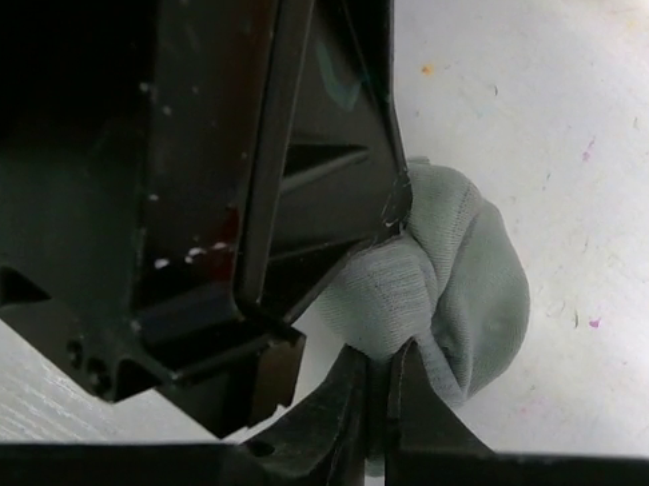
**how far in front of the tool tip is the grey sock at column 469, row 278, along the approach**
0.015 metres more.

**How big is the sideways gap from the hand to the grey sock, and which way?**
I'd say 0.024 metres to the right.

